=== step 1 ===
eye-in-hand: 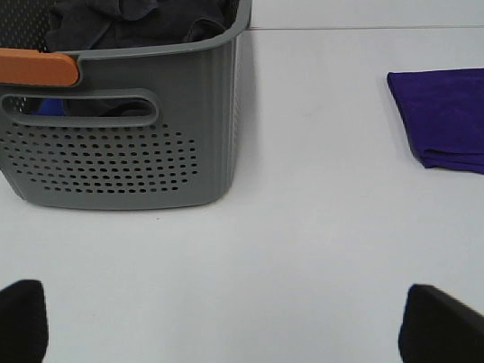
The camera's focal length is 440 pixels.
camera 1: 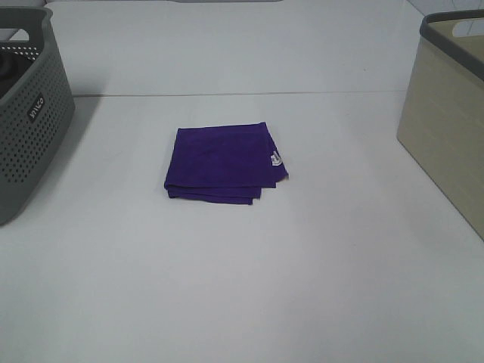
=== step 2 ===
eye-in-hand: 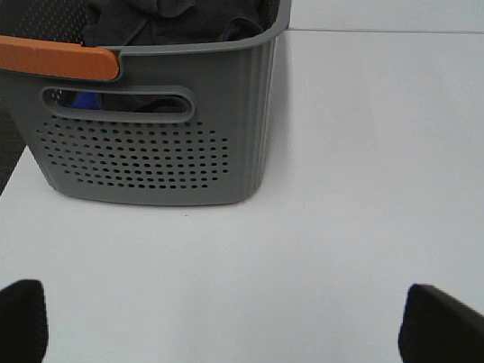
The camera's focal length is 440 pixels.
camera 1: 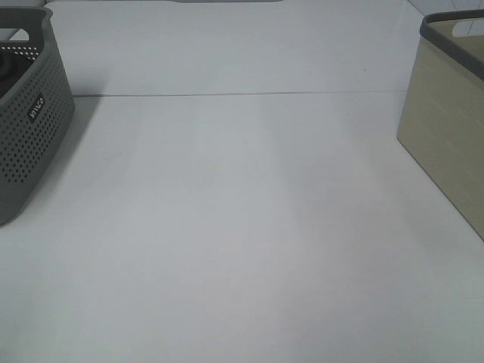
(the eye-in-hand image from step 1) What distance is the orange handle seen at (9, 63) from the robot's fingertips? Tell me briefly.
Around 27.4 centimeters, I'd say.

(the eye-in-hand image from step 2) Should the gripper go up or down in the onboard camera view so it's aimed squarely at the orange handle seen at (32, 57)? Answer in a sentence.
That's a move up.

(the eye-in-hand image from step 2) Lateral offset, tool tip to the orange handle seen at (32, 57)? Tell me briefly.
Looks like 13.7 centimeters left.

